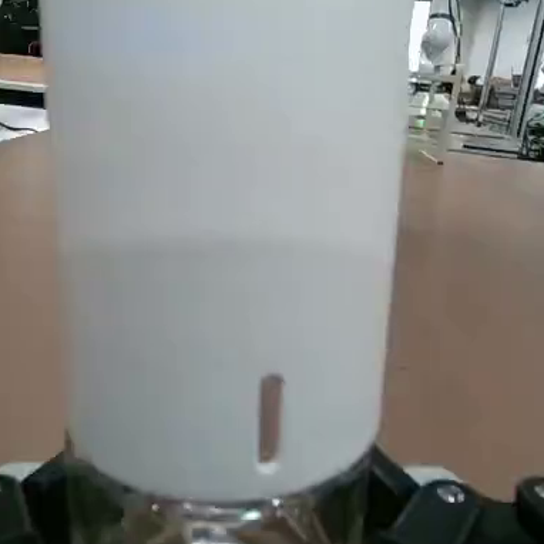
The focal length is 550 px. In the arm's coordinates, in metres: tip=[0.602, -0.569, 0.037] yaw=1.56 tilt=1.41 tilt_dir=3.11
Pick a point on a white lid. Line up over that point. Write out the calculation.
White lid: at (232, 178)
Where the gripper would land: (223, 534)
Gap right in the picture ≈ -0.003 m
Gap up in the picture ≈ -0.057 m (measured parallel to the ground, though from here the point appears above the landing spot)
Picture right, in the arm's axes = (cos(yaw), sin(yaw)) = (cos(1.56), sin(1.56)) = (0.011, 1.000)
Picture up, in the arm's axes = (-sin(yaw), cos(yaw)) = (-1.000, 0.011)
Move = gap right × picture right + gap up × picture up = -0.003 × (0.011, 1.000) + (-0.057) × (-1.000, 0.011) = (0.057, -0.004) m
Target = tip + move = (0.602, -0.569) + (0.057, -0.004) = (0.659, -0.573) m
Length of the move = √(0.057² + (-0.004)²) = 0.057 m
Lined up to begin with (within 0.02 m)? 0.057 ≥ 0.02, so no
